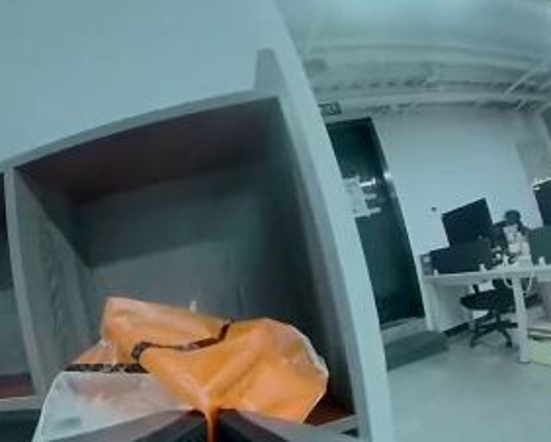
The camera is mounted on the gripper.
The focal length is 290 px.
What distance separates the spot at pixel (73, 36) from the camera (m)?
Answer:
0.388 m
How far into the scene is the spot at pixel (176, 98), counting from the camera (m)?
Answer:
0.383 m
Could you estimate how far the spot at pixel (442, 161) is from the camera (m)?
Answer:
3.680 m
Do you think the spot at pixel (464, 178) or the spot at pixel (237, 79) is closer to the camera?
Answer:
the spot at pixel (237, 79)
